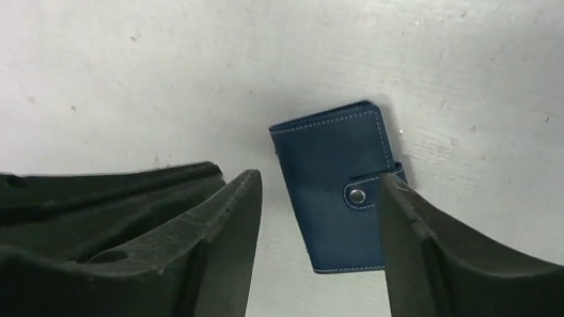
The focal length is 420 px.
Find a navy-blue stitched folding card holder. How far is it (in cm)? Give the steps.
Position in the image: (334, 153)
Edges: (324, 112), (373, 269)
Apparent size = √((373 - 324)² + (269 - 112)²) = 164 px
Physical size ≈ 10.5 cm
Distance from the camera = focal length · physical size / apparent size = 420 · 10.5 / 164 = 26.9 cm
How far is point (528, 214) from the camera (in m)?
0.24
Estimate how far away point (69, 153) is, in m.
0.38
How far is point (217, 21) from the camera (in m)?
0.29
